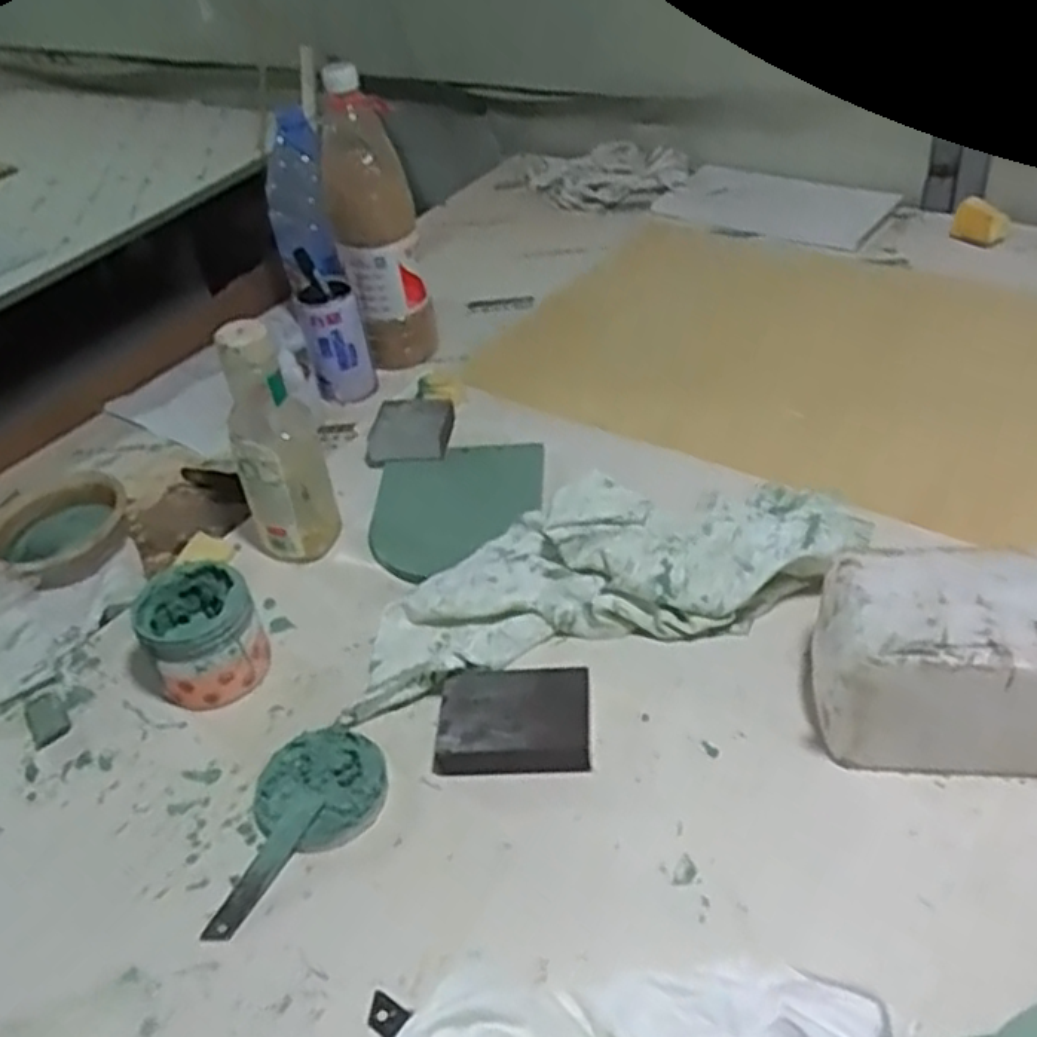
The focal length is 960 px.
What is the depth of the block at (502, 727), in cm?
63.2
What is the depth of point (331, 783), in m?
0.606
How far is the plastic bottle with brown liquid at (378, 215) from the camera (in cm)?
98.4
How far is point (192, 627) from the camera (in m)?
0.651
